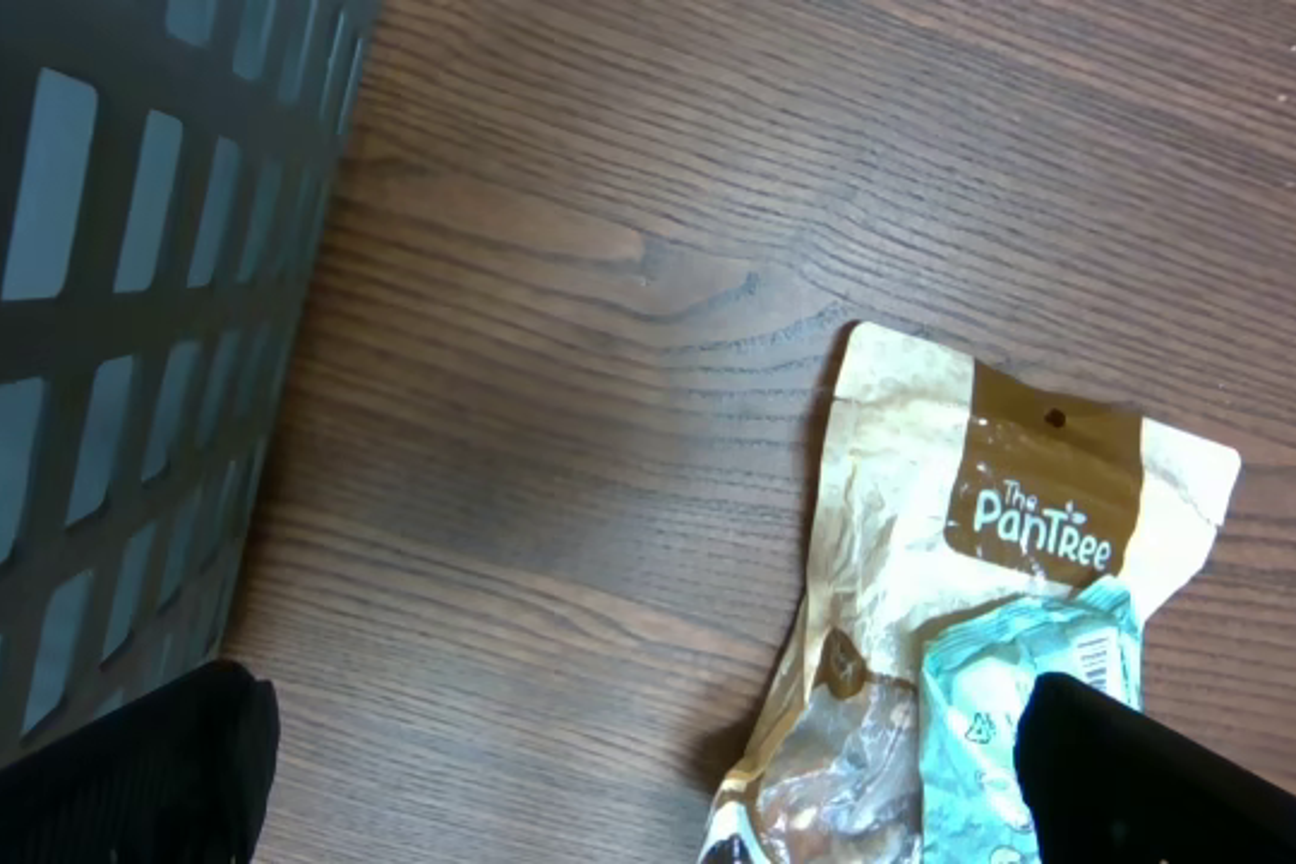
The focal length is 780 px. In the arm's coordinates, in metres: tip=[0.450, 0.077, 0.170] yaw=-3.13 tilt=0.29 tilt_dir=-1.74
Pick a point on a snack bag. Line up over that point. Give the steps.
Snack bag: pixel (1006, 490)
Where the gripper would land: (604, 447)
Gap right in the picture ≈ 0.128 m
Gap up in the picture ≈ -0.009 m
Picture right, in the arm's axes = (cos(yaw), sin(yaw)) = (cos(-3.13), sin(-3.13)) = (-1.000, -0.012)
Picture up, in the arm's axes = (-sin(yaw), cos(yaw)) = (0.012, -1.000)
Move = gap right × picture right + gap up × picture up = 0.128 × (-1.000, -0.012) + (-0.009) × (0.012, -1.000) = (-0.128, 0.007) m
New position = tip + move = (0.450, 0.077) + (-0.128, 0.007) = (0.322, 0.084) m
Length of the move = √((-0.128)² + 0.007²) = 0.128 m
Already lined up (within 0.02 m)? 0.128 ≥ 0.02, so no
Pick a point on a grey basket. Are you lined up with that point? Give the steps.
Grey basket: pixel (106, 135)
Where the gripper would land: (604, 447)
Gap right in the picture ≈ -0.072 m
Gap up in the picture ≈ 0.071 m
Picture right, in the arm's axes = (cos(yaw), sin(yaw)) = (cos(-3.13), sin(-3.13)) = (-1.000, -0.012)
Picture up, in the arm's axes = (-sin(yaw), cos(yaw)) = (0.012, -1.000)
Move = gap right × picture right + gap up × picture up = -0.072 × (-1.000, -0.012) + 0.071 × (0.012, -1.000) = (0.073, -0.070) m
New position = tip + move = (0.450, 0.077) + (0.073, -0.070) = (0.523, 0.007) m
Length of the move = √(0.073² + (-0.070)²) = 0.101 m
Lined up (within 0.02 m)? 0.101 ≥ 0.02, so no
